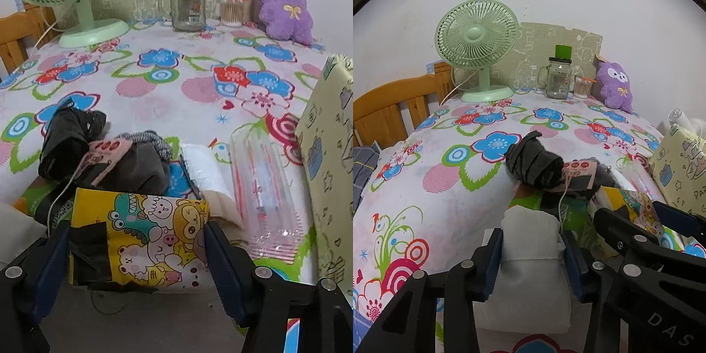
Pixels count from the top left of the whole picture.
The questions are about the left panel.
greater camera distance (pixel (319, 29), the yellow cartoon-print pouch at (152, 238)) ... pixel (319, 29)
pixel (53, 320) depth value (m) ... 0.118
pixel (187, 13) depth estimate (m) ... 0.403
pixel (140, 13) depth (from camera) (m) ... 0.522
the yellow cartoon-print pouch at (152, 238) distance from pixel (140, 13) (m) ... 0.621
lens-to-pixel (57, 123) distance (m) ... 0.162
